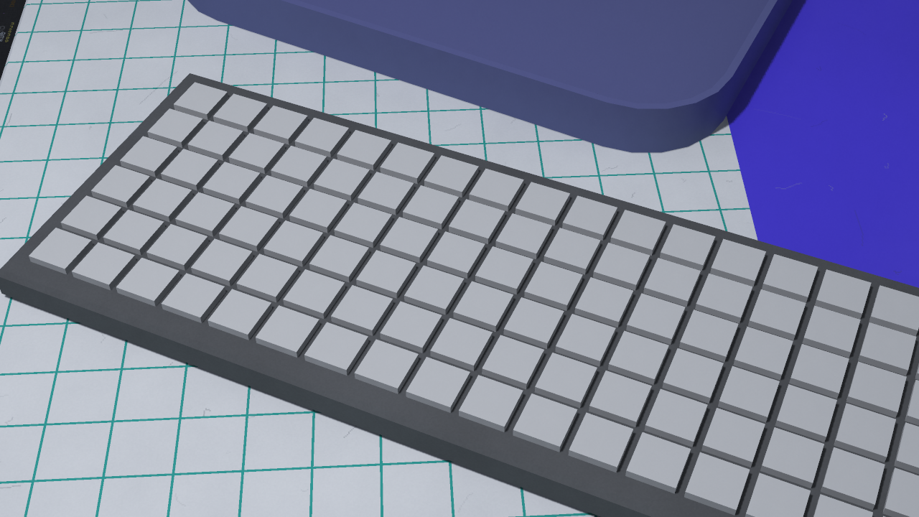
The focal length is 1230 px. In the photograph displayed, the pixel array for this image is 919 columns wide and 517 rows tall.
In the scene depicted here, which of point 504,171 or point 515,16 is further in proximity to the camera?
point 515,16

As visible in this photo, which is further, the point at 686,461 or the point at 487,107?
the point at 487,107

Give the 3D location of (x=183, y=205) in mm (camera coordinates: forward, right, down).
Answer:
(469, -105, -20)

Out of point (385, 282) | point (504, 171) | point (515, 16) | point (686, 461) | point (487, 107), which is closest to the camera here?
point (686, 461)

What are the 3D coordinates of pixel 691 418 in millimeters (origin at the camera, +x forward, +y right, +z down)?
(397, 75, 51)

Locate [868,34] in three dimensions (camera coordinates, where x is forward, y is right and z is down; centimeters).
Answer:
(56.9, 18.9, -10.3)

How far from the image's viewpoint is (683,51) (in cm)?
55.6

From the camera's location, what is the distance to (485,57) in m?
0.55

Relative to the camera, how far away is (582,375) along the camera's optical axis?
0.41 meters

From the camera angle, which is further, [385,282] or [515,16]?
[515,16]

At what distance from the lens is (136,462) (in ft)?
1.33

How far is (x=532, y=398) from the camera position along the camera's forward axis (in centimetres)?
40.3

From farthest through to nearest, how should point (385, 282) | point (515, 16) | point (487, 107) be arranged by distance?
1. point (515, 16)
2. point (487, 107)
3. point (385, 282)

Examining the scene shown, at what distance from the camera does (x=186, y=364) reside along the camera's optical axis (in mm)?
435

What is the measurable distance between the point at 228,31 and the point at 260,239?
0.516 feet

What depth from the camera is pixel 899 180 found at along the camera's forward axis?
50.0cm

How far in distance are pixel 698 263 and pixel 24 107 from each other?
0.30 metres

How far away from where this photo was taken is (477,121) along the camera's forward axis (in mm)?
527

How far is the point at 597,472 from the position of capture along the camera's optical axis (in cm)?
38.6

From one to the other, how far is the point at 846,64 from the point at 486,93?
0.542 ft

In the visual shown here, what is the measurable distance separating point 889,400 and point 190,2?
0.37 metres

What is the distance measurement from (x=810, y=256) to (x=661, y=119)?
0.286 feet

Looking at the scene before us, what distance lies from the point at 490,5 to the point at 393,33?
0.07m
